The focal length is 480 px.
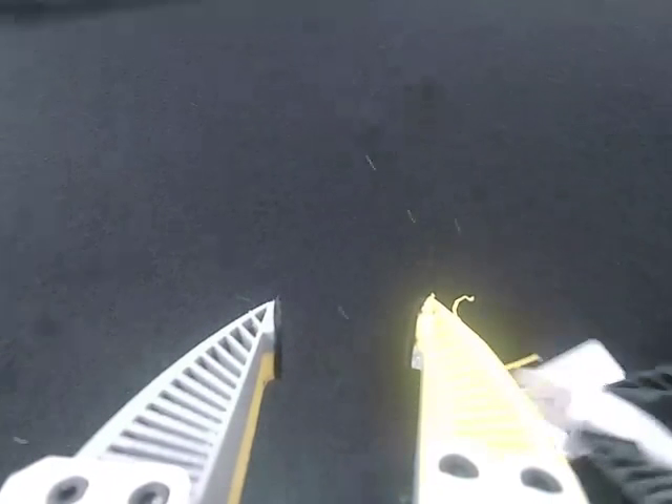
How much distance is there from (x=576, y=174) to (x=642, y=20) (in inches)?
6.66

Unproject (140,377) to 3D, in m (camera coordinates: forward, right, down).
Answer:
(0.215, -0.082, 0.059)

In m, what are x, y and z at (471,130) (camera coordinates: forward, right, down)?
(0.292, 0.090, -0.070)

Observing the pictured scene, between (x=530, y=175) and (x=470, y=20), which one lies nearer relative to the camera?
(x=530, y=175)

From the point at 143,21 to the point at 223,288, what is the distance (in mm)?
265

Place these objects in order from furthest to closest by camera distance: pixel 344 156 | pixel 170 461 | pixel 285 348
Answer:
pixel 344 156 > pixel 285 348 > pixel 170 461

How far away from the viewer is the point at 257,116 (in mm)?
312

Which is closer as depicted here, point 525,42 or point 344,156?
point 344,156

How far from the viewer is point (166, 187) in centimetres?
28.0

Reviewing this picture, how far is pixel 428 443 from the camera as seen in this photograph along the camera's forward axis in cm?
7.5

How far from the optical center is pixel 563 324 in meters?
0.218

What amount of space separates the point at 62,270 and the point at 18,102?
16.2cm

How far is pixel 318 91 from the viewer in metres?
0.322

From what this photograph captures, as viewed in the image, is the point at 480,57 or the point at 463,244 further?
the point at 480,57

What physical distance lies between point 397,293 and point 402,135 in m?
0.110

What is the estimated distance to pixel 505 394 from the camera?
0.282ft

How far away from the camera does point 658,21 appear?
341 mm

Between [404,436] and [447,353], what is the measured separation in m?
0.113

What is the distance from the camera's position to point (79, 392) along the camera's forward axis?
21.3cm

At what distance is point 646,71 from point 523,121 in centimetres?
9.9

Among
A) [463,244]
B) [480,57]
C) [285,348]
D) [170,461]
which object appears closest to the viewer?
[170,461]

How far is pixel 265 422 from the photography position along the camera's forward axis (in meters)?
0.201

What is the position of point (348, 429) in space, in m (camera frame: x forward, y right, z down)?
(0.198, 0.010, 0.076)
